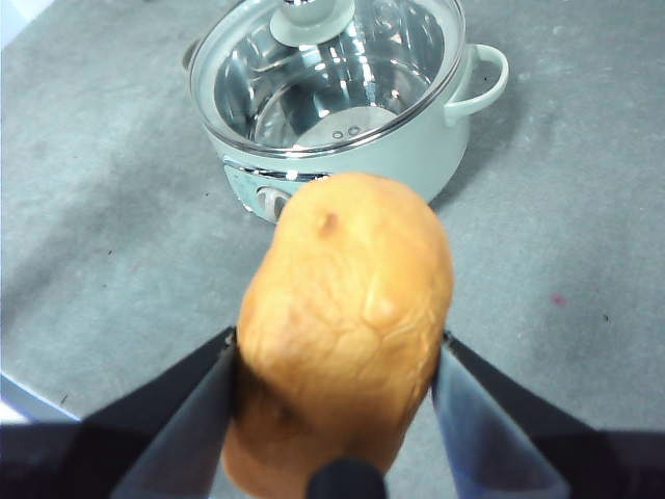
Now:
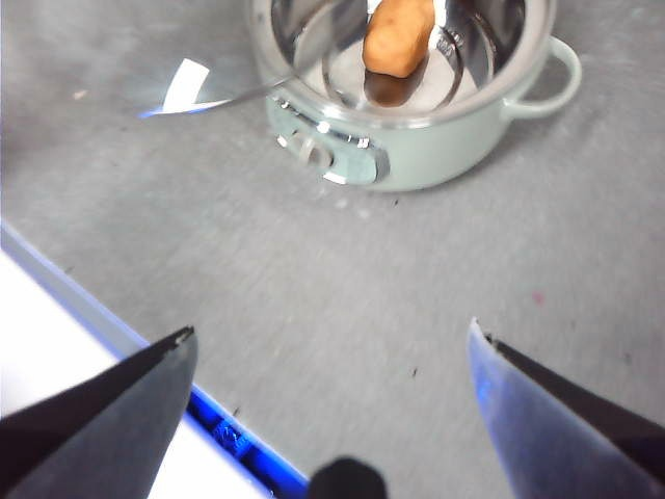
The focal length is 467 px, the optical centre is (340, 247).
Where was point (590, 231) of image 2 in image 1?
[587, 219]
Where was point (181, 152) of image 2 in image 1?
[165, 257]
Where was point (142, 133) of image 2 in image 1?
[127, 251]
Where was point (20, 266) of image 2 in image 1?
[16, 408]
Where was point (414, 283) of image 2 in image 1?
hidden
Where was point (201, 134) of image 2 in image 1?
[181, 237]
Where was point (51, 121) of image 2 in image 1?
[42, 263]
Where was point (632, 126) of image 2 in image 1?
[591, 117]
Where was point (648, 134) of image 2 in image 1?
[610, 119]
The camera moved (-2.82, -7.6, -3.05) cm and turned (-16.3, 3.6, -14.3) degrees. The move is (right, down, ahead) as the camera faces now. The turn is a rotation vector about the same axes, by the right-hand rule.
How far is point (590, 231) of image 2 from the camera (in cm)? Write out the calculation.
Same point in image 1: (587, 219)
Lens distortion: small
With the camera's turn undone = (587, 219) rotated by (16.3, -3.6, 14.3) degrees = (575, 145)
Disparity in y = 145 − 231 = -86 px
Pixels from centre = 145 − 247 = -102 px
Depth = (focal length × move down − pixels from centre × move ahead) ÷ disparity = (467 × (-7.6) − (-102) × (-3.05)) ÷ (-86) = (-3549.2 − 311.1) ÷ (-86) = -3860.3 ÷ (-86) = 44.9 cm
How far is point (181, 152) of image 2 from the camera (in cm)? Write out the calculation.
Same point in image 1: (165, 257)
Lens distortion: small
With the camera's turn undone = (165, 257) rotated by (16.3, -3.6, 14.3) degrees = (142, 69)
Disparity in y = 69 − 152 = -83 px
Pixels from centre = 69 − 247 = -178 px
Depth = (focal length × move down − pixels from centre × move ahead) ÷ disparity = (467 × (-7.6) − (-178) × (-3.05)) ÷ (-83) = (-3549.2 − 542.9) ÷ (-83) = -4092.1 ÷ (-83) = 49.3 cm
